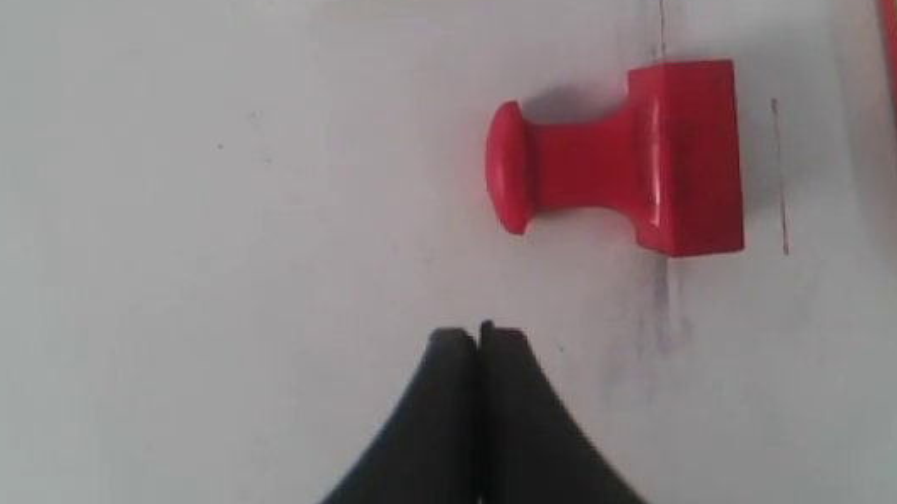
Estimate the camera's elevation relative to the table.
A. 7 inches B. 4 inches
A
